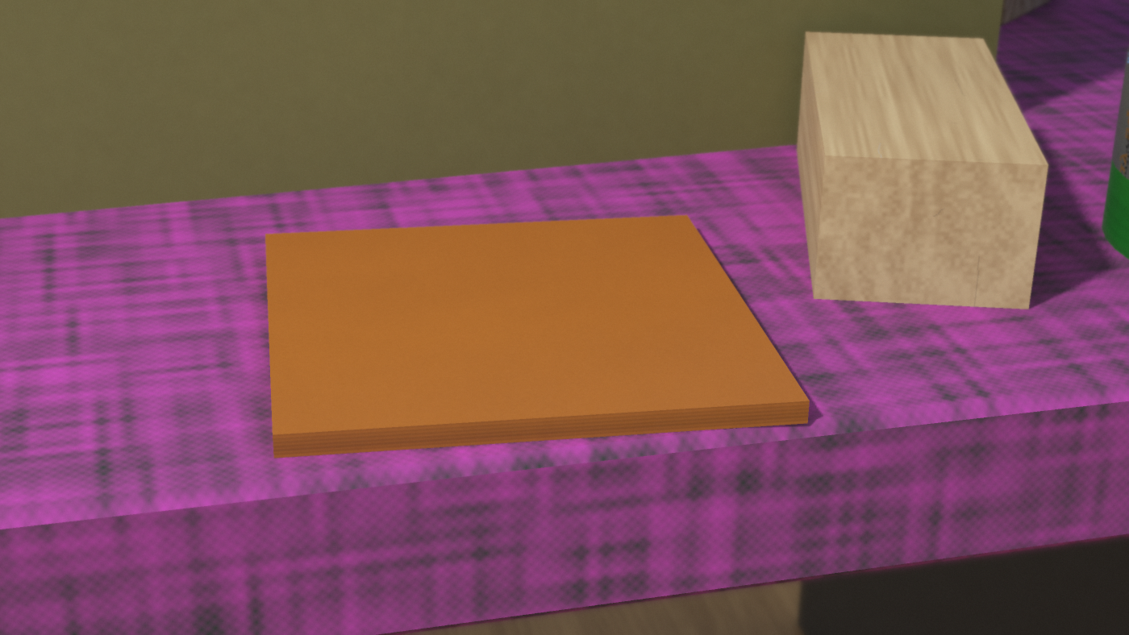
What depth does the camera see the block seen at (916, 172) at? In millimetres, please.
~308 mm.
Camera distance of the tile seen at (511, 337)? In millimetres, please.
~293 mm.
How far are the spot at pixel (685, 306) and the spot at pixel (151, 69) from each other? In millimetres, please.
~122 mm.
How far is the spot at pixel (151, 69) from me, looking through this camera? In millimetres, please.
~348 mm.
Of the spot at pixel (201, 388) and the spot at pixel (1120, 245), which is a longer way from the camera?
The spot at pixel (1120, 245).
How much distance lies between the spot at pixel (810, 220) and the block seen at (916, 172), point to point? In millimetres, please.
~34 mm.
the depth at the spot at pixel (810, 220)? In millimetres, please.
~338 mm.
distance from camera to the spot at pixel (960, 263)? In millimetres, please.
~315 mm.
